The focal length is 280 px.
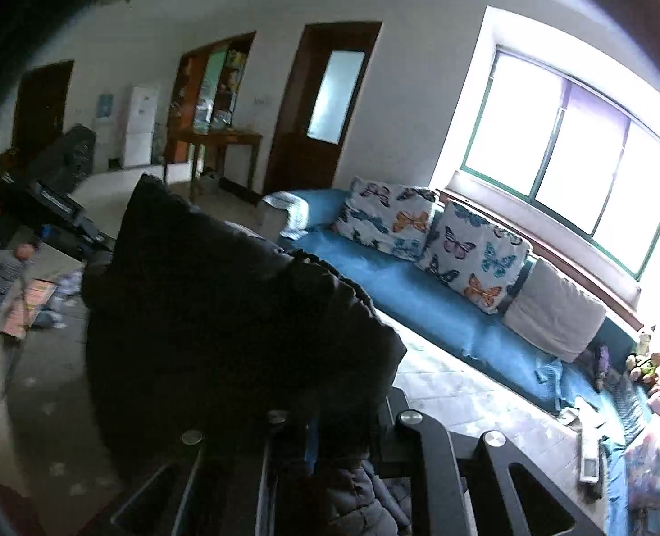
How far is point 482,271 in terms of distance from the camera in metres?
1.59

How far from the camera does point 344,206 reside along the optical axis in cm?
203.4

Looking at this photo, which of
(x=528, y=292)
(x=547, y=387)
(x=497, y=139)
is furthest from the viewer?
(x=497, y=139)

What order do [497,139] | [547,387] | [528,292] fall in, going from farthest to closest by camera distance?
[497,139], [528,292], [547,387]

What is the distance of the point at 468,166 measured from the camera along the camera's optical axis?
8.079ft

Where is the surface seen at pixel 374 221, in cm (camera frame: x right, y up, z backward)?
(31.0, 32.9, -193.6)

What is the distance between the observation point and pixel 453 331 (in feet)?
4.11

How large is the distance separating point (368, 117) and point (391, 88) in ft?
1.09

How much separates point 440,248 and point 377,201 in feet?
1.85

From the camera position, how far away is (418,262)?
6.091 ft

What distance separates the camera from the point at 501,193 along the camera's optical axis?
86.73 inches

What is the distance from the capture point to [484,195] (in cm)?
230.2

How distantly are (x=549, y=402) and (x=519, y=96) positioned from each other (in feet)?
8.75

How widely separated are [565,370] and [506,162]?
2014mm

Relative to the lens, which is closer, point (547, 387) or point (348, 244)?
point (547, 387)

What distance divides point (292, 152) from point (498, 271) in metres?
2.36

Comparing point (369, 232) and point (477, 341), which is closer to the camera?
point (477, 341)

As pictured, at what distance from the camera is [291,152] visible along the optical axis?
2859 mm

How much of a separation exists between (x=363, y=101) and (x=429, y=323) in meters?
1.89

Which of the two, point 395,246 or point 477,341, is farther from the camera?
point 395,246

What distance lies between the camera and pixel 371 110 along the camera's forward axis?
205.0 cm

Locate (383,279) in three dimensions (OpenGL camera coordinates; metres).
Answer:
(0.295, -0.065, -1.511)

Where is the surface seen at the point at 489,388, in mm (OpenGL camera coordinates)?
(278, -207, -394)
